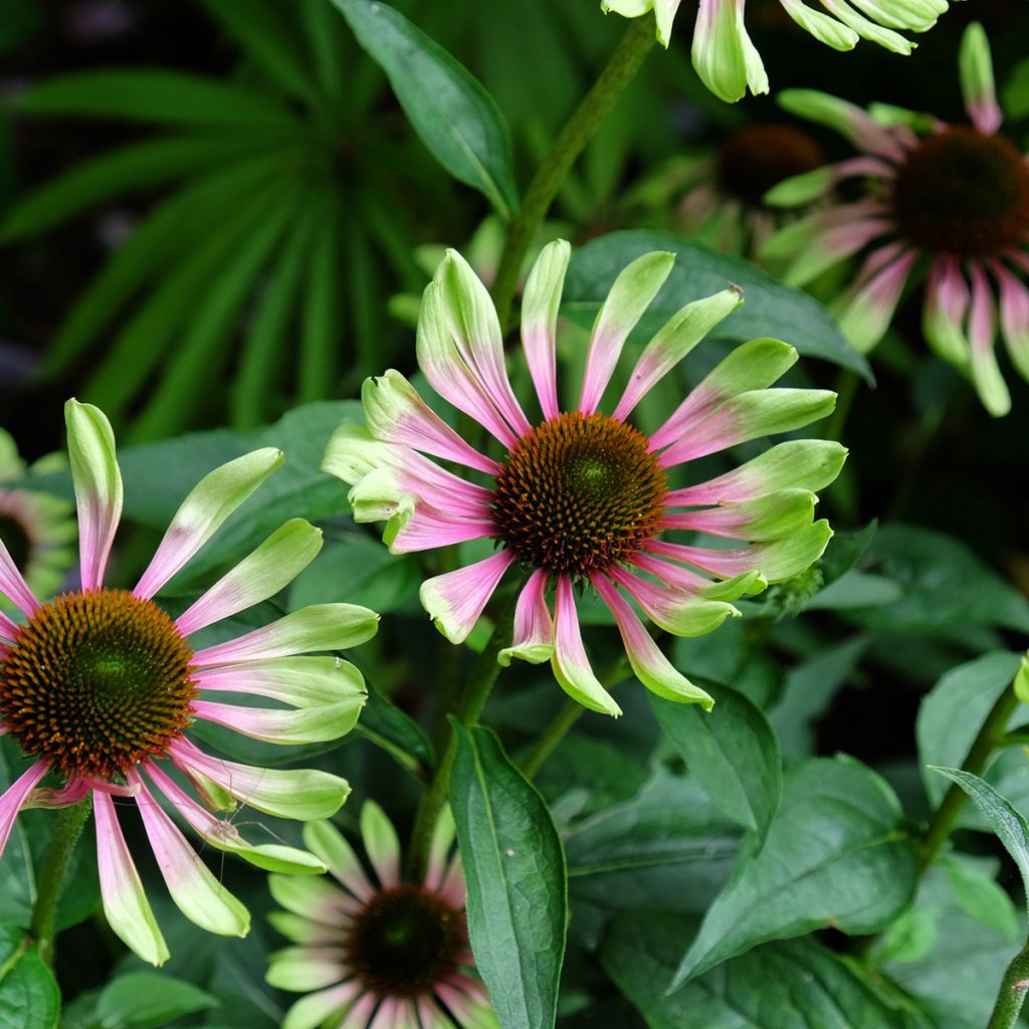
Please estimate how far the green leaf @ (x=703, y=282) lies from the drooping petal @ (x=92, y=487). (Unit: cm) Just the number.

12.7

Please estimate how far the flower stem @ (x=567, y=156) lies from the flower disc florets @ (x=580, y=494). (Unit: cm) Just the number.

7.8

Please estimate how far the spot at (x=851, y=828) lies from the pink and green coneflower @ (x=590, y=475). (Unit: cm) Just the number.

9.5

